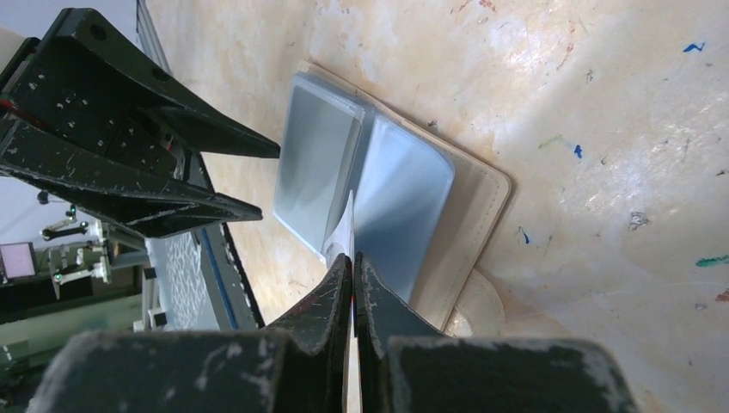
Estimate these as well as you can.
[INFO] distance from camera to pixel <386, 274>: 17.7 cm
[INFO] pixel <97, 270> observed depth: 309.1 cm
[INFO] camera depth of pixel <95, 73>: 20.0 cm
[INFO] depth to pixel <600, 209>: 11.1 cm
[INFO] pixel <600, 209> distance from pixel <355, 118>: 11.0 cm
